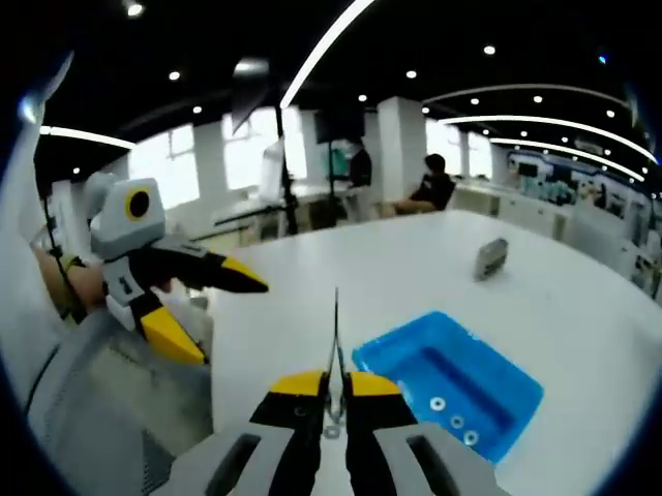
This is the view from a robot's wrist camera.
* **the spot at pixel (301, 303) z distance from camera:** 0.37 m.
* **the container near (455, 373) z distance from camera:** 0.20 m.
* **the spot at pixel (197, 152)/the spot at pixel (508, 338) closer to camera:** The spot at pixel (508, 338).
* **estimated depth of the spot at pixel (231, 227):** 3.78 m.
* **camera-to-spot at pixel (352, 386) distance:** 0.09 m.
* **the spot at pixel (202, 165) depth estimate:** 3.16 m.
